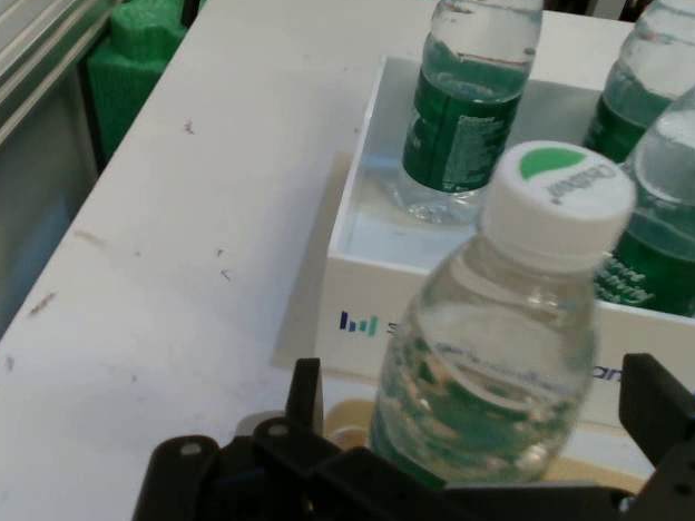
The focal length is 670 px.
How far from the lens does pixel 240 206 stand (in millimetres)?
435

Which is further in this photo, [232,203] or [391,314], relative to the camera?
[232,203]

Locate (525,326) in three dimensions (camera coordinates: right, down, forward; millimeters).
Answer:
(44, 17, 169)

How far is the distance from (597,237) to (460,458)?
7.9 centimetres

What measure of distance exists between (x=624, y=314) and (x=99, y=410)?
0.24m

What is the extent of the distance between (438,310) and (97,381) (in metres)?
0.22

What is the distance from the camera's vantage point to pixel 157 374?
0.34 meters

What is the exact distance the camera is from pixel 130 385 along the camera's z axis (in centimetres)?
33.1

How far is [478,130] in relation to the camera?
379mm

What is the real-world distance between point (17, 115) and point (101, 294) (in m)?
0.29

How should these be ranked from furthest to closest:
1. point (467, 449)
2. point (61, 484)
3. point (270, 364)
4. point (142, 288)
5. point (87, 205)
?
point (87, 205), point (142, 288), point (270, 364), point (61, 484), point (467, 449)

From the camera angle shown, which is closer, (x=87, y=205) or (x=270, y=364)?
(x=270, y=364)

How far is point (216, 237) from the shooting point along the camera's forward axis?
412 mm

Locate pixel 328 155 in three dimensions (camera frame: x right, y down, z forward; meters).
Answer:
(-0.014, -0.076, 0.484)

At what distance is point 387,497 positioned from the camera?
0.326ft

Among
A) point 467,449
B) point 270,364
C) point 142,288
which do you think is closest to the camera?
point 467,449

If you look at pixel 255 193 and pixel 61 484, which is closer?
pixel 61 484

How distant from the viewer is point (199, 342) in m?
0.35

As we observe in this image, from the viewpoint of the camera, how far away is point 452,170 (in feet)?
1.31

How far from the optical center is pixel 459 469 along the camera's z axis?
19.7 centimetres

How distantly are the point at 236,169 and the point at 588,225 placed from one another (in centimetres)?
34.5

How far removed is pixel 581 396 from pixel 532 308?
1.56 inches

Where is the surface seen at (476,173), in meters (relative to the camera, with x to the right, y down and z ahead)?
(0.077, -0.052, 0.403)
